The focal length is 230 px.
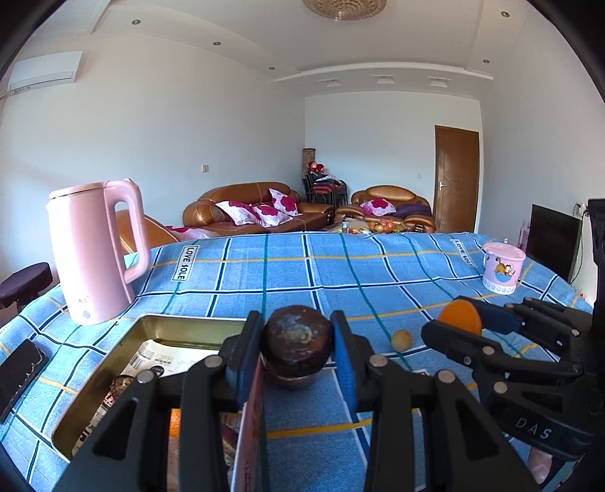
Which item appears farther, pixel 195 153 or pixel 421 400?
pixel 195 153

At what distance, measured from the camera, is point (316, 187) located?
3944 millimetres

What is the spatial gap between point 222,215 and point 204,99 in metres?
1.559

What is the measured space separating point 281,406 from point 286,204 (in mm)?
3100

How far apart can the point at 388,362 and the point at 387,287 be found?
318 mm

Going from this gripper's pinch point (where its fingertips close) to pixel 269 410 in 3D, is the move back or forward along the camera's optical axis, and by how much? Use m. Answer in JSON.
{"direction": "forward", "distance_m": 0.039}

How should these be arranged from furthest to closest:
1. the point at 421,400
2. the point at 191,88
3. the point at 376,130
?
the point at 376,130
the point at 191,88
the point at 421,400

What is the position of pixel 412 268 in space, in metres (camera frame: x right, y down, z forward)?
(0.230, 0.020, 0.417)

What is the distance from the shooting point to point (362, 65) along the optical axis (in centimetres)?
256.3

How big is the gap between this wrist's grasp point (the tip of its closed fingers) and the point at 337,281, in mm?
261

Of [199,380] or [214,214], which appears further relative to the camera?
[214,214]

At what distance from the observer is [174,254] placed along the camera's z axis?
1.382 feet

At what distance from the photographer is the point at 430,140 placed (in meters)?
3.259

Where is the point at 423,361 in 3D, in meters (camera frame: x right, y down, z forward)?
(0.143, 0.115, 0.212)

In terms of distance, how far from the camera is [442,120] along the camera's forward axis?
3003 mm

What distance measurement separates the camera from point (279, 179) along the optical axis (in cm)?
381.2

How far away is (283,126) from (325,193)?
147.2 centimetres

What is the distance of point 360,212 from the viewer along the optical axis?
3.308 m

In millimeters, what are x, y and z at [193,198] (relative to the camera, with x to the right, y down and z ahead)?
(-1206, -705, 2467)

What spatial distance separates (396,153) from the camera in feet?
11.868

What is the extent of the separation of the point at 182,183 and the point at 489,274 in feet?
8.892

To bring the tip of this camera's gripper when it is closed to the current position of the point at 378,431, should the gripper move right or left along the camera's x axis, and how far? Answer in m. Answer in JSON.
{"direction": "right", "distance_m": 0.023}

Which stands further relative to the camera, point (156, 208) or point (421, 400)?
point (156, 208)

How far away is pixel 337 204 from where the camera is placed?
3991 millimetres

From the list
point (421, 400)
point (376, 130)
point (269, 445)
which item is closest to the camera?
point (421, 400)

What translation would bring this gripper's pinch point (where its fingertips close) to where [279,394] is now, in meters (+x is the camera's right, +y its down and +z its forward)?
(-0.015, 0.090, 0.057)

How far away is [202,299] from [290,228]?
7.604ft
